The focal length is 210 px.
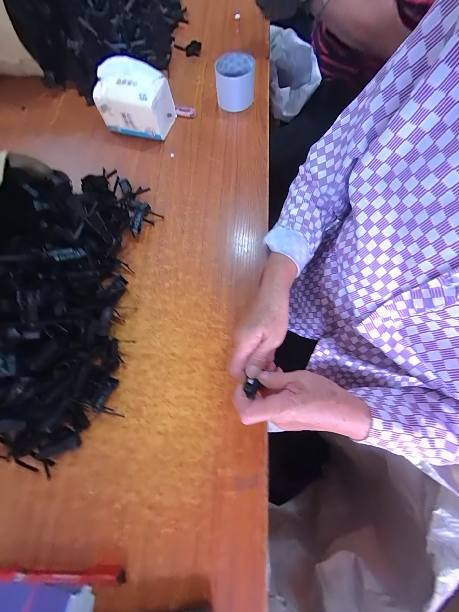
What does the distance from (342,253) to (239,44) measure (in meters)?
0.778

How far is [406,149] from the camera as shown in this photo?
196mm

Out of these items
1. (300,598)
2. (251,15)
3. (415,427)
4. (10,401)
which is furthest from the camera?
(251,15)

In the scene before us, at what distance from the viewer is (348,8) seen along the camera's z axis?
0.444 metres

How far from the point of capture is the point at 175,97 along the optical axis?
54.9 centimetres

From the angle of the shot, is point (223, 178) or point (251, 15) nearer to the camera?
point (223, 178)

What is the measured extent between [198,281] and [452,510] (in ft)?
1.580

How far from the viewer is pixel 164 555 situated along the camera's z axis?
266 millimetres

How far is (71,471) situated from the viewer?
0.300 meters

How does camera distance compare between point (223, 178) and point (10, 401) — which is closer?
point (10, 401)

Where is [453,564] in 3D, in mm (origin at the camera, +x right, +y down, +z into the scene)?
(284, 327, 269)

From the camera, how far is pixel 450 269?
0.628 ft

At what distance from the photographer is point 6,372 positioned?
28.5 cm

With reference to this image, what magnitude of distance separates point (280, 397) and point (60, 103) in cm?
79.6

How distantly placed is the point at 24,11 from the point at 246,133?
0.487 meters

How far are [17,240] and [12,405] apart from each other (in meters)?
0.234

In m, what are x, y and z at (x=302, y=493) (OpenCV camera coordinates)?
(0.219, 0.563, 0.638)

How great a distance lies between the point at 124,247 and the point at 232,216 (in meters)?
0.214

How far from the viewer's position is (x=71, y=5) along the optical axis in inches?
18.66

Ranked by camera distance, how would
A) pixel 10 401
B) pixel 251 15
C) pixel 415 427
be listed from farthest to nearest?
pixel 251 15 → pixel 10 401 → pixel 415 427

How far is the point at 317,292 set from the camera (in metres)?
0.367

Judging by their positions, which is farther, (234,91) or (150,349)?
(234,91)

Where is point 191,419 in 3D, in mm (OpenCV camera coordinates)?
(-57, 168, 314)
